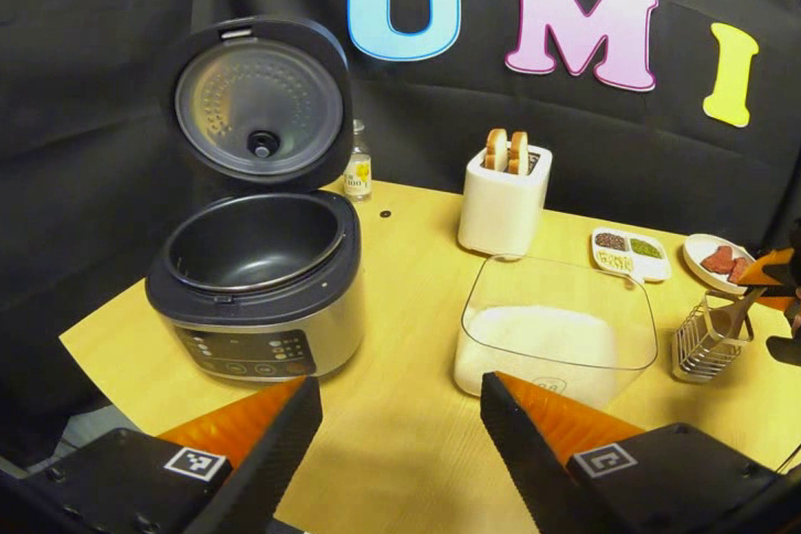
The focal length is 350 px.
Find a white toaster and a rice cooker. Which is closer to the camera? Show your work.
White toaster: pixel (504, 199), depth: about 51.8 cm
Rice cooker: pixel (257, 285), depth: about 28.1 cm
Comparison: 28.1 < 51.8
Closer to the camera: rice cooker
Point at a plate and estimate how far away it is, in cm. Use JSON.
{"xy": [702, 252], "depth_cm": 52.5}
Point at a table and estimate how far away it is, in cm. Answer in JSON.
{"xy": [398, 456], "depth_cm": 26.8}
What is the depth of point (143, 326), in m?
0.393
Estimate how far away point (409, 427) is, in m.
0.302
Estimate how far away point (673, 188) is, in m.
0.660
